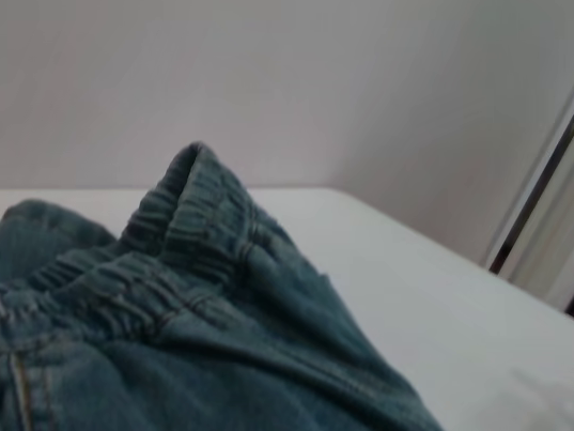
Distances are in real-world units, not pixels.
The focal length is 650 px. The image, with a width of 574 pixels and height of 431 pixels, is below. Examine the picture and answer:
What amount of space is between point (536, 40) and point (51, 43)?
2.535 feet

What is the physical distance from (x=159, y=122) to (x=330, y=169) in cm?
26.3

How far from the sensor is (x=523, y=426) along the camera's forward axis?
37.5 cm

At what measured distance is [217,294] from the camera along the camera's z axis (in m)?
0.302

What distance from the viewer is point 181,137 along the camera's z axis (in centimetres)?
51.8

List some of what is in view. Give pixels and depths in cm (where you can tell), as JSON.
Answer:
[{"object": "denim", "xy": [207, 358], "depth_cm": 26.5}, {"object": "ruffled band", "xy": [196, 218]}]

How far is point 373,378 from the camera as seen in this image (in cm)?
28.7

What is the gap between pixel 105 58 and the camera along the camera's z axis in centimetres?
43.1

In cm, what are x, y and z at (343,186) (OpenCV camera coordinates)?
(6.5, -3.3, 75.0)

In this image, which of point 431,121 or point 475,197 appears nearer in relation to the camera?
point 431,121

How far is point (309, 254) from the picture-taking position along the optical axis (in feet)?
1.663

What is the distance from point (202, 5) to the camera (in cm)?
47.1

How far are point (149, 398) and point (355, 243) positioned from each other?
0.352m

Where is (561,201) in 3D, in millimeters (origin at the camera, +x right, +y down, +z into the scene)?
(842, -43, 2034)

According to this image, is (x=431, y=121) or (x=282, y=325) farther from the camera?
(x=431, y=121)

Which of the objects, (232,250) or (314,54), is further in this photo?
(314,54)

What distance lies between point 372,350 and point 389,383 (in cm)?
1.9

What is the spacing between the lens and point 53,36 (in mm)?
397
